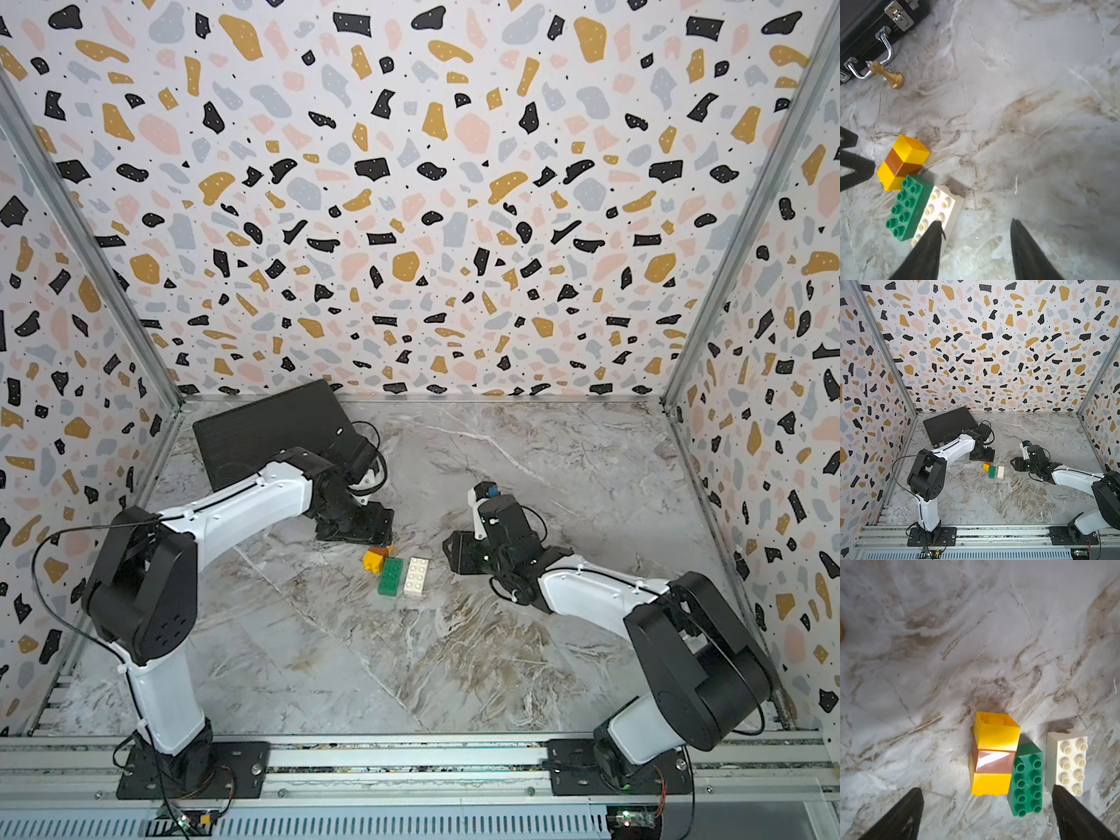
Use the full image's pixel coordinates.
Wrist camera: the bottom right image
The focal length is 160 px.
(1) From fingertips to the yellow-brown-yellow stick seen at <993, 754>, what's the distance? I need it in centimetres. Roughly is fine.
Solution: 3
